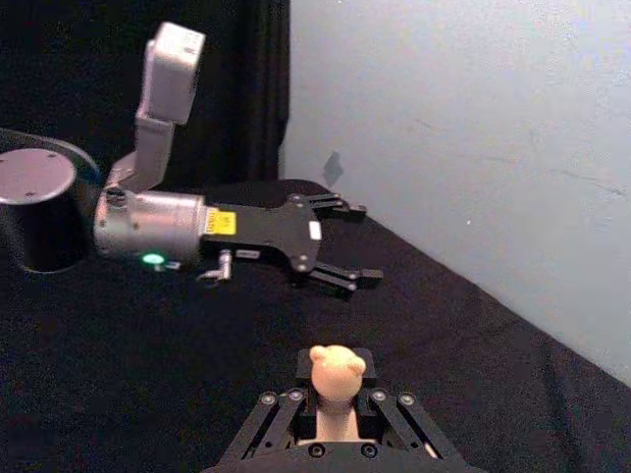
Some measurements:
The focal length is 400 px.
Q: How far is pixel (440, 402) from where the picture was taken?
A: 35.8 centimetres or so.
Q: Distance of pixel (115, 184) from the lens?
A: It's 27.6 centimetres away.
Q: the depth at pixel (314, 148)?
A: 85.4 centimetres or so.
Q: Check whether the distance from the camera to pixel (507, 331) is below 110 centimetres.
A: yes
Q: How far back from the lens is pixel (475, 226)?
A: Approximately 53.4 centimetres.
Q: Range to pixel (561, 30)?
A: Somewhere near 40.6 centimetres.
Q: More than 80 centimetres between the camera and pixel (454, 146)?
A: no
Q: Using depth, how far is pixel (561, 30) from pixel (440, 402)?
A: Straight line: 39.0 centimetres.
